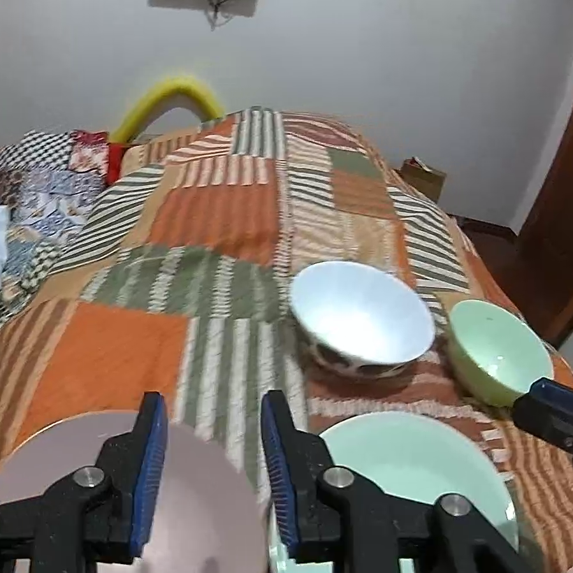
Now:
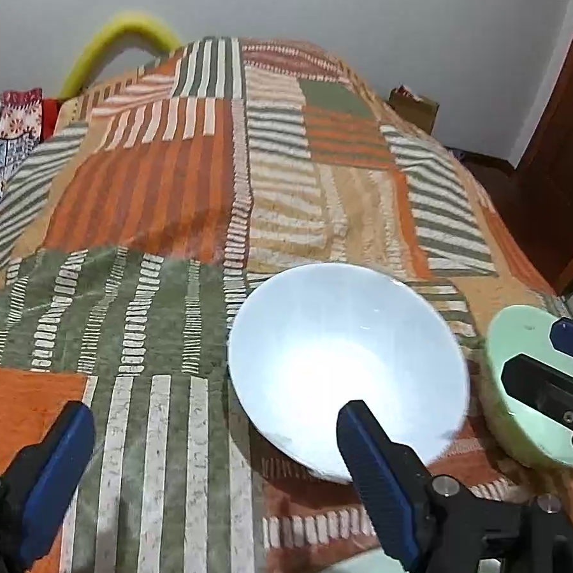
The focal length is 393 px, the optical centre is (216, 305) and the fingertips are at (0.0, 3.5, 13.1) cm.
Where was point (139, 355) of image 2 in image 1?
[226, 308]
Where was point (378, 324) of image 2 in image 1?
[377, 301]
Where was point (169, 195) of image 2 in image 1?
[234, 221]
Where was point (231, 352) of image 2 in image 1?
[285, 309]
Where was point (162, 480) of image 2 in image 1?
[244, 375]
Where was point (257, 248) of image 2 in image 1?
[297, 260]
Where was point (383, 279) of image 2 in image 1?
[384, 275]
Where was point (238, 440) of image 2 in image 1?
[291, 357]
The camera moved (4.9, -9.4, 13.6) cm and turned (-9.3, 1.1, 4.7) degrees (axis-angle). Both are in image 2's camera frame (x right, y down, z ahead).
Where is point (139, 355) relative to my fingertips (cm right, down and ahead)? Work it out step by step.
Match in image 1: (226, 308)
Lens distortion: small
Corrected for the turn = (226, 308) rotated by (9.3, -1.1, -4.7) degrees = (216, 243)
Disparity in y = 243 - 355 = -112 px
Pixels from centre = 243 - 305 = -62 px
Depth = (focal length * move down - pixels from centre * move ahead) / disparity = (393 * (-9.4) - (-62) * 13.6) / (-112) = (-3694.2 - (-843.2)) / (-112) = -2851 / (-112) = 25.5 cm
Right of the camera = (x - centre x) * depth / focal length = (139 - 216) * 25.5 / 393 = -5.0 cm
Down from the camera = (y - centre y) * depth / focal length = (355 - 305) * 25.5 / 393 = 3.2 cm
Offset = (right, down, depth) - fingertips = (-5.0, 3.2, 25.5) - (0.0, 3.5, 13.1) = (-5.0, -0.3, 12.4) cm
Between the fingers? no
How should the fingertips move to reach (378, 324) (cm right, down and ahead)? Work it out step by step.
Match in image 1: (377, 301)
Lens distortion: small
Corrected for the turn = (377, 301) rotated by (9.3, -1.1, -4.7) degrees = (367, 224)
Disparity in y = 224 - 324 = -100 px
Pixels from centre = 224 - 305 = -81 px
Depth = (focal length * move down - pixels from centre * move ahead) / disparity = (393 * (-9.4) - (-81) * 13.6) / (-100) = (-3694.2 - (-1101.6)) / (-100) = -2592.6 / (-100) = 25.9 cm
Right of the camera ≈ 11.4 cm
Down from the camera ≈ 1.3 cm
Offset = (right, down, depth) - fingertips = (11.4, 1.3, 25.9) - (0.0, 3.5, 13.1) = (11.4, -2.2, 12.8) cm
Between the fingers? no
